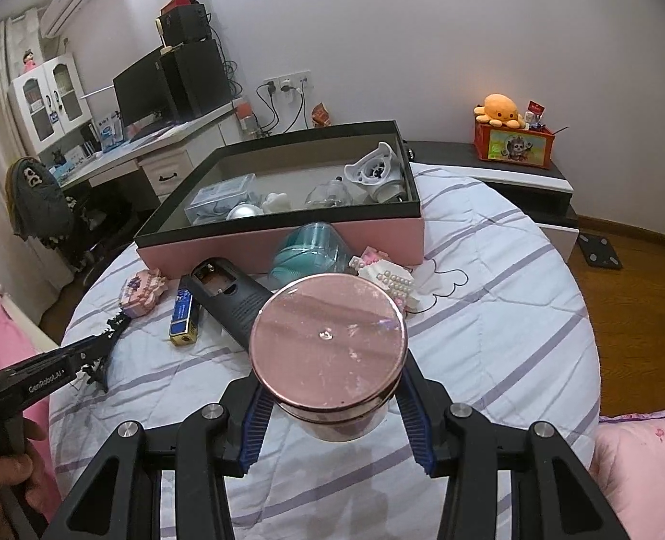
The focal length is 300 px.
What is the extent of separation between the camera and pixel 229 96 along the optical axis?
1227mm

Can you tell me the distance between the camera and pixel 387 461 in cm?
13.3

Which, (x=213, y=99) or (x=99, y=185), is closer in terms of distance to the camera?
(x=213, y=99)

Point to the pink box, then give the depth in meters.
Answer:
(212, 251), 0.255 meters

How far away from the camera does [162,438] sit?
64mm

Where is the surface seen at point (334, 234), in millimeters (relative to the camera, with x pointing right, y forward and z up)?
(2, 225, 27)

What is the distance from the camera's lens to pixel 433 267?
234mm

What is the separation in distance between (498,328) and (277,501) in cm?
17.9

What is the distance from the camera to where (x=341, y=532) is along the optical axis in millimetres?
106

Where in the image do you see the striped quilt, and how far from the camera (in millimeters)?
(508,337), 173 millimeters

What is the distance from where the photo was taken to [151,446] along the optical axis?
0.198ft

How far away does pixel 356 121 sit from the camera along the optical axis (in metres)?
1.29

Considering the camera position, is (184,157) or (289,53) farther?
(289,53)

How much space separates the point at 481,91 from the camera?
1.01m

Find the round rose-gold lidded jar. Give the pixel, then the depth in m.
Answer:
(329, 356), 0.082 m

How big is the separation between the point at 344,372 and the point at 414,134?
4.609 ft

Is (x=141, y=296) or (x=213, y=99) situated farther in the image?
(x=213, y=99)

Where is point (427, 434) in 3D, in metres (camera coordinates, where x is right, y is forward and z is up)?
(0.026, 0.068, -0.044)

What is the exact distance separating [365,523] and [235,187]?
0.35 metres

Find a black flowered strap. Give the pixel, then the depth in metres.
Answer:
(100, 375), 0.188 metres

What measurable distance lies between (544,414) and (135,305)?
34.4cm
